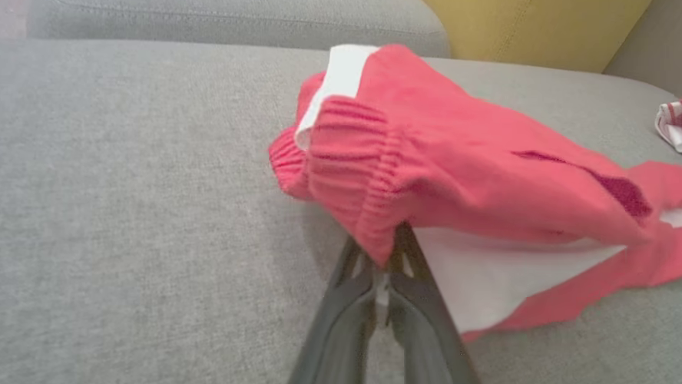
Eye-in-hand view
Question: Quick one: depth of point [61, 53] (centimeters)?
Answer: I'd say 26.4 cm.

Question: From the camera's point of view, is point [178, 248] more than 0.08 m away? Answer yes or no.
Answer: yes

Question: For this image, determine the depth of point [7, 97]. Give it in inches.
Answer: 8.4 in, roughly.

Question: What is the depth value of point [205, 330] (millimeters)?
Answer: Around 137 mm.

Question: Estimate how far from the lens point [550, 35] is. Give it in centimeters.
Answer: Close to 56.3 cm.

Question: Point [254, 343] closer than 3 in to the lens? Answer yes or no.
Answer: no

